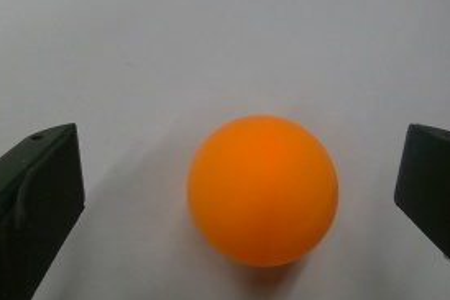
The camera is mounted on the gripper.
(1) Is the orange ball at (x=261, y=189)'s width under 2.2 cm?
Solution: no
(2) What distance separates the orange ball at (x=261, y=189) from the camera?
Solution: 8.3 cm
